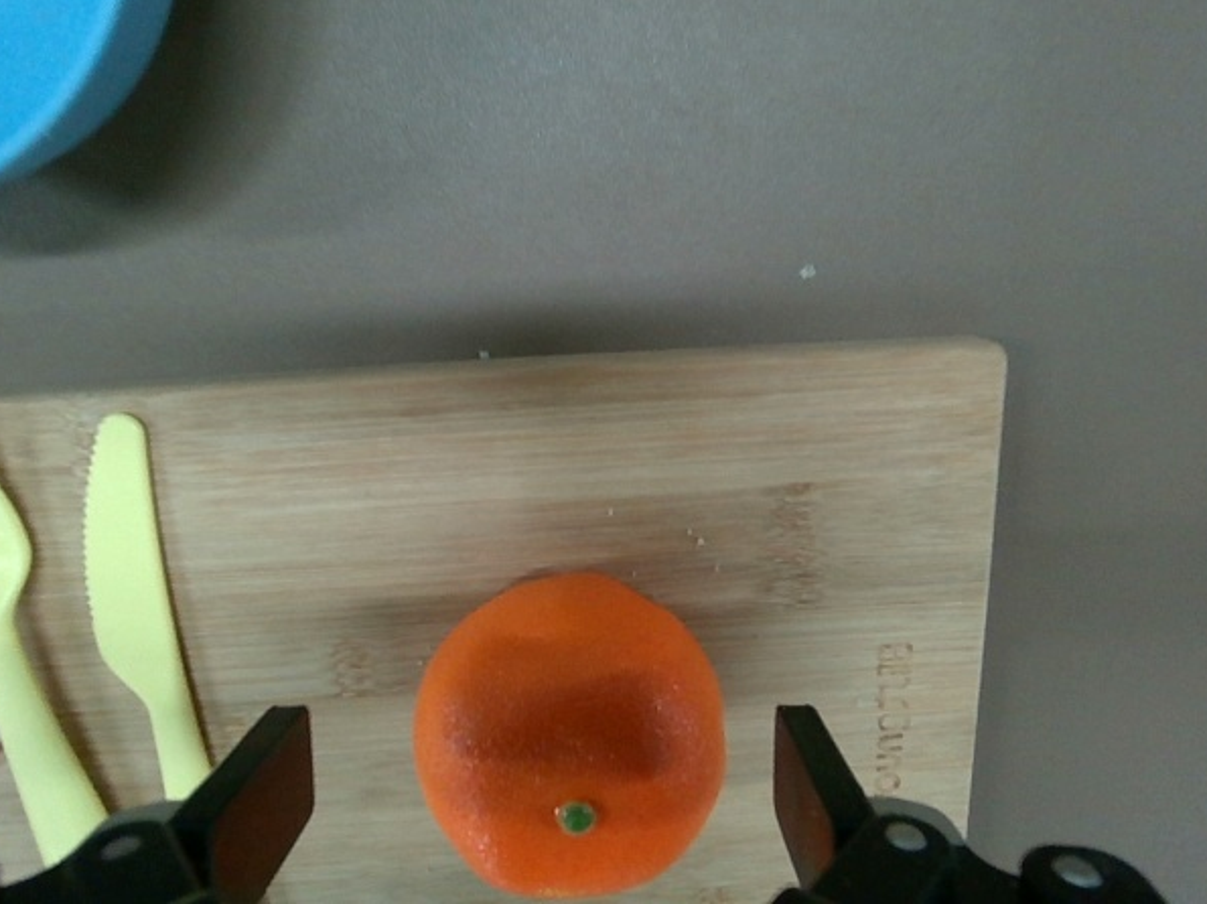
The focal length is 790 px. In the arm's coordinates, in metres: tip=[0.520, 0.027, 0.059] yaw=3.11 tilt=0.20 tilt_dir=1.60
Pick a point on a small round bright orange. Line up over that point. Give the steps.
Small round bright orange: pixel (571, 736)
Where the gripper would land: (545, 715)
Offset right in the picture ≈ 0.005 m
Offset up in the picture ≈ -0.004 m
Picture right, in the arm's axes = (cos(yaw), sin(yaw)) = (cos(3.11), sin(3.11)) = (-1.000, 0.032)
Picture up, in the arm's axes = (-sin(yaw), cos(yaw)) = (-0.032, -1.000)
Move = offset right * picture right + offset up * picture up = 0.005 * (-1.000, 0.032) + (-0.004) * (-0.032, -1.000) = (-0.005, 0.004) m
New position = tip + move = (0.520, 0.027) + (-0.005, 0.004) = (0.515, 0.031) m
Distance to move = sqrt((-0.005)^2 + 0.004^2) = 0.006 m
Lined up before the move (within 0.02 m)? 0.006 < 0.02, so yes
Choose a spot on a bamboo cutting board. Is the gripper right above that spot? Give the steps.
Bamboo cutting board: pixel (832, 481)
Where the gripper would land: (545, 715)
Offset right in the picture ≈ 0.075 m
Offset up in the picture ≈ 0.032 m
Picture right, in the arm's axes = (cos(yaw), sin(yaw)) = (cos(3.11), sin(3.11)) = (-1.000, 0.032)
Picture up, in the arm's axes = (-sin(yaw), cos(yaw)) = (-0.032, -1.000)
Move = offset right * picture right + offset up * picture up = 0.075 * (-1.000, 0.032) + 0.032 * (-0.032, -1.000) = (-0.076, -0.030) m
New position = tip + move = (0.520, 0.027) + (-0.076, -0.030) = (0.444, -0.003) m
Distance to move = sqrt((-0.076)^2 + (-0.030)^2) = 0.082 m
Lined up (within 0.02 m)? 0.082 >= 0.02, so no
